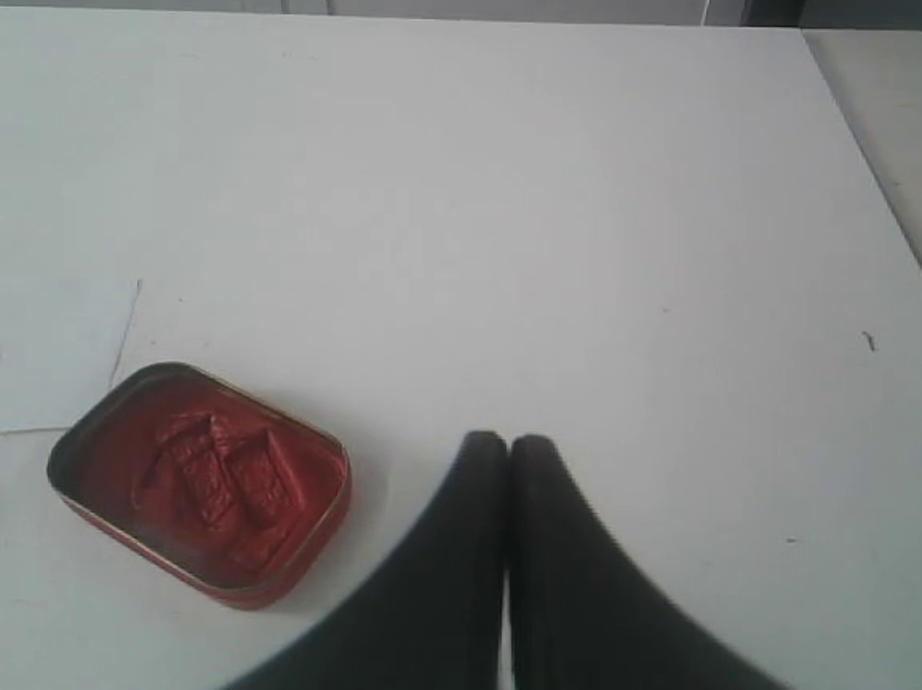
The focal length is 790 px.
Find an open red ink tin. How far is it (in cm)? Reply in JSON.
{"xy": [202, 478], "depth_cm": 37.4}
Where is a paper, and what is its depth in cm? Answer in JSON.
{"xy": [56, 352], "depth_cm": 44.0}
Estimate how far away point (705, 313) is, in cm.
46.2
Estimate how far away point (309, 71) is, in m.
0.639
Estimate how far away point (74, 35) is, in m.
0.673
